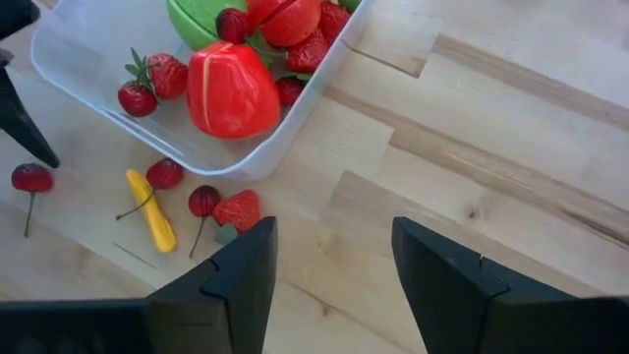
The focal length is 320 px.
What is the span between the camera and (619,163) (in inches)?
8.85

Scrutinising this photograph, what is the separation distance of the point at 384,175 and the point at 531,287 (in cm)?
17.1

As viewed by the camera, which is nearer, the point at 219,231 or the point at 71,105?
the point at 219,231

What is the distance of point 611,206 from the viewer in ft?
0.720

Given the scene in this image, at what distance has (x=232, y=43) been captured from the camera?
0.640 feet

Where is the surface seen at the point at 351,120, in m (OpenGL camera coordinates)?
(0.029, 0.041, -0.240)

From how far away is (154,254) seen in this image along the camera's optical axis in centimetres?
22.7

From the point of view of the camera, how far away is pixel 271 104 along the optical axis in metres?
0.200

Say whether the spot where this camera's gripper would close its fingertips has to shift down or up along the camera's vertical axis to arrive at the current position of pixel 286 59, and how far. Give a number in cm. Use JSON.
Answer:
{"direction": "up", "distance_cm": 9.6}

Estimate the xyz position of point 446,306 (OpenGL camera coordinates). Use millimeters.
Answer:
(31, -30, -74)

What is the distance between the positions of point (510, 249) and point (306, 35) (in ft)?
0.649

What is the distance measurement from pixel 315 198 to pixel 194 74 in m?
0.113

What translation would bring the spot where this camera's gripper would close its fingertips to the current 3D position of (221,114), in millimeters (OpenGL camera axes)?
(-64, 55, -81)

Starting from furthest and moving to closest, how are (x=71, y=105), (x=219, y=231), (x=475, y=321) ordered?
(x=71, y=105)
(x=219, y=231)
(x=475, y=321)

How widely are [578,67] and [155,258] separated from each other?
34.2 centimetres

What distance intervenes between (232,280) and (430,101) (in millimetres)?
219

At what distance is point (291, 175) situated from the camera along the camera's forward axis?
0.234 m

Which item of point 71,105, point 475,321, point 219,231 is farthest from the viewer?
point 71,105

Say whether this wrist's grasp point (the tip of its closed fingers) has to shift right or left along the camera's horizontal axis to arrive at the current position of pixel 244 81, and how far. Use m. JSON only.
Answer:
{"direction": "left", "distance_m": 0.051}

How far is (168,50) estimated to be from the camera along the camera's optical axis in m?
0.257

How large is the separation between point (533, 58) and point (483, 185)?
0.109m

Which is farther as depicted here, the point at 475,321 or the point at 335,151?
the point at 335,151

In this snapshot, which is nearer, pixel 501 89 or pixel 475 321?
pixel 475 321

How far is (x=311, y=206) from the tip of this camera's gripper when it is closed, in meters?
0.120

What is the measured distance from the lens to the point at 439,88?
0.242 meters

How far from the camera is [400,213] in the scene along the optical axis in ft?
0.738

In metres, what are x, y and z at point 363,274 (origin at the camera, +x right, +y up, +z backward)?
(0.034, -0.067, -0.218)
